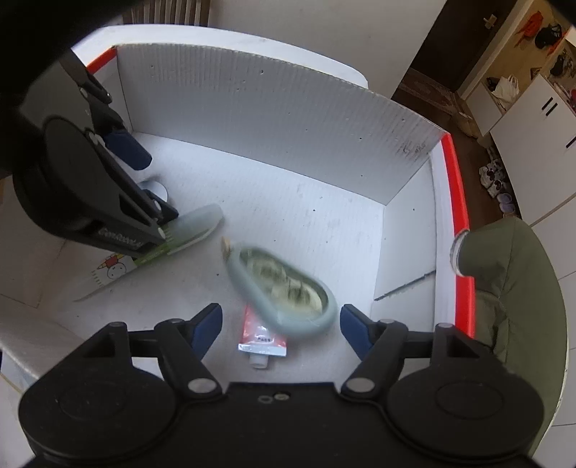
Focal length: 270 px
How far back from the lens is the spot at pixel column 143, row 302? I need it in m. Close to 0.164 metres.
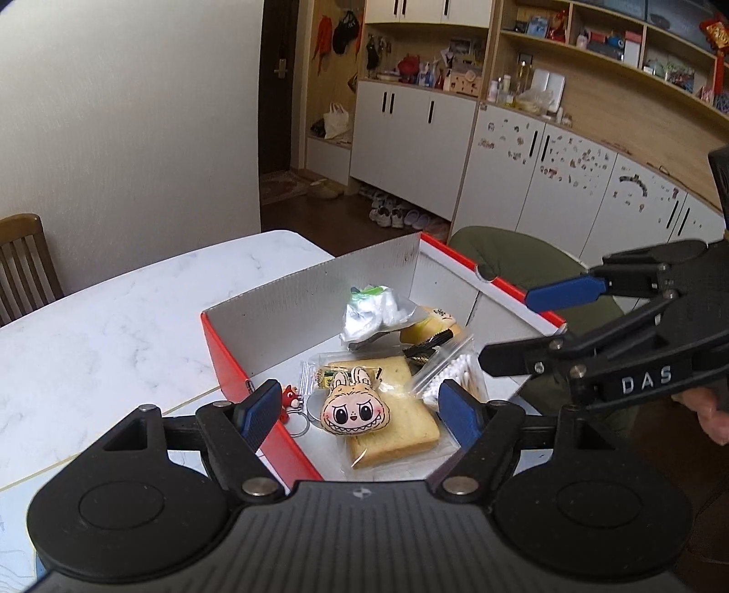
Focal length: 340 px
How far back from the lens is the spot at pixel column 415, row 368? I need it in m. Close to 0.312 metres.
